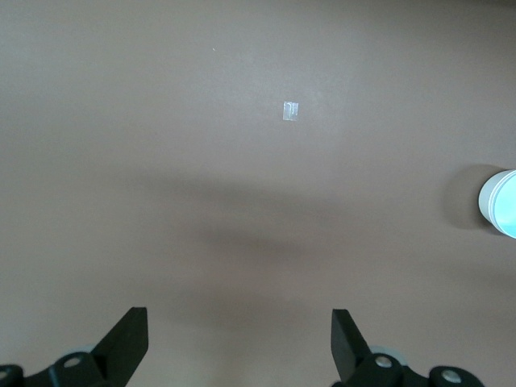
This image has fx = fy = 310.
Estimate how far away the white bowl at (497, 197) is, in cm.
52.2
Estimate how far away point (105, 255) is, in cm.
59.4
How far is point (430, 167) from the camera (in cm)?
54.4
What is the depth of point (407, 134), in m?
0.533
